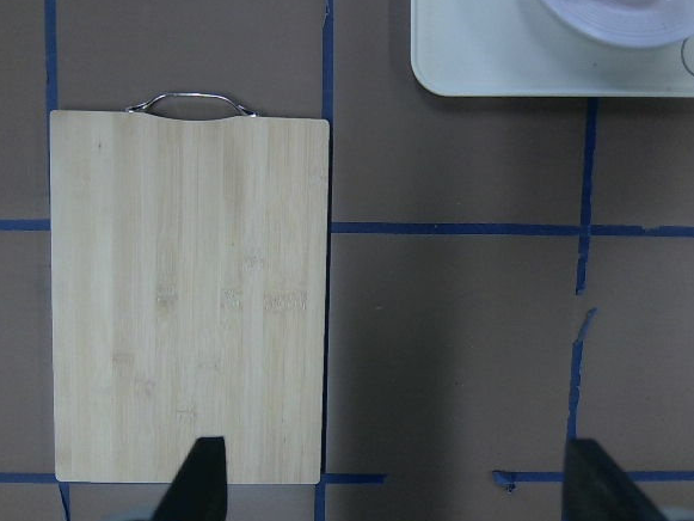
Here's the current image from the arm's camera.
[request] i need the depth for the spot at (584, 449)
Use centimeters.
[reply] 13.8
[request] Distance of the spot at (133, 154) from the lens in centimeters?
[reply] 48.7
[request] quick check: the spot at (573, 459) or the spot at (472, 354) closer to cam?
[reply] spot at (573, 459)
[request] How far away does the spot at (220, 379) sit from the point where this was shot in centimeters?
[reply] 50.4
